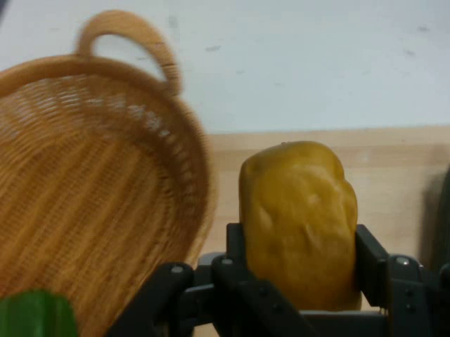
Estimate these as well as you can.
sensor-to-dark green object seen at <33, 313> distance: 320 mm
